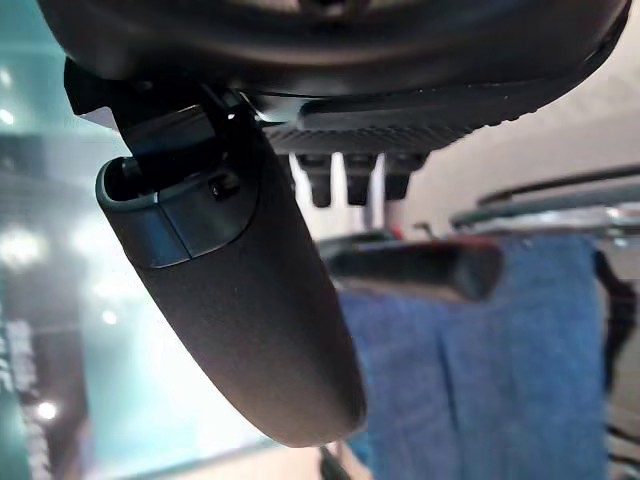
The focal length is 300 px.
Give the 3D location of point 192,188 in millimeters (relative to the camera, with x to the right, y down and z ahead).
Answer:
(-24, -12, 56)

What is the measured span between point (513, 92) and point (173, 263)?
8.3cm

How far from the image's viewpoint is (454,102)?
0.227 feet

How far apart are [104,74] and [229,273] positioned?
0.042 m

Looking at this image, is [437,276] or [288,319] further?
[437,276]

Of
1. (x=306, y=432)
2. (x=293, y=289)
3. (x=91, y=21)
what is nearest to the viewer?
(x=91, y=21)

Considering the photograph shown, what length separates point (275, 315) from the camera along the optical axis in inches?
2.83

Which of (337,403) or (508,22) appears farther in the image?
(337,403)

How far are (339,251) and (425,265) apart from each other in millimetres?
47

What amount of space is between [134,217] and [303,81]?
43 mm

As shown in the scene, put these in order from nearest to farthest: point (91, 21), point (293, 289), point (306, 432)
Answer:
point (91, 21) < point (293, 289) < point (306, 432)

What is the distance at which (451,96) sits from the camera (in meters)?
0.068

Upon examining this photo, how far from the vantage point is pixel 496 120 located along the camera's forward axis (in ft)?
0.245

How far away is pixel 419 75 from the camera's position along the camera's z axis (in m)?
0.063

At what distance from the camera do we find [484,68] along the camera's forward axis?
0.061m

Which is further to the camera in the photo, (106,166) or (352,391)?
(352,391)

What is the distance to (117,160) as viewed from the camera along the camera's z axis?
6.2 centimetres

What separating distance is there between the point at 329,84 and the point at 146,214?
0.045 m

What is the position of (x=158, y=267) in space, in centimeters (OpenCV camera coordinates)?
(-3.4, 0.4, 6.3)

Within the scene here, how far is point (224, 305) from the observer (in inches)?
2.70

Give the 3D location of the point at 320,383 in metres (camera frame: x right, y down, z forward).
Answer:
(0.000, 0.038, 0.086)

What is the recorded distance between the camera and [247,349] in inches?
2.97
